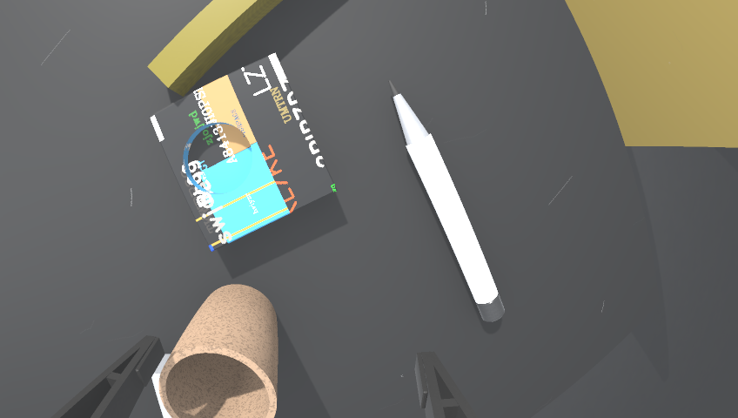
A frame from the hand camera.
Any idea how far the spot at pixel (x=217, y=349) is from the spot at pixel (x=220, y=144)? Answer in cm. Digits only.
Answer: 8.6
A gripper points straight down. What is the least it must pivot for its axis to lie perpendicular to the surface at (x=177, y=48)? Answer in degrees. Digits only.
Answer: 0
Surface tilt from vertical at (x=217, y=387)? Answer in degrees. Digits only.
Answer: 1
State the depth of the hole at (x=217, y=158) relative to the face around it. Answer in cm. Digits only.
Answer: 0.7
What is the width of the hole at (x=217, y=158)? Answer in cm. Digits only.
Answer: 2.9
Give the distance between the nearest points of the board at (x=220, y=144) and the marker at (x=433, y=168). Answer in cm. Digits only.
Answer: 3.7
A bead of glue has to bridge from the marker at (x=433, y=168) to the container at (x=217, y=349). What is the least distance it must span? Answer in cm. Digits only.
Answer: 8.8
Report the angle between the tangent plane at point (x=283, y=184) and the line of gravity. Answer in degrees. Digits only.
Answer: 90
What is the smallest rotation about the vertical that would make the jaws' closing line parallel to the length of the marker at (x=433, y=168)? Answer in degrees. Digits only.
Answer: 63
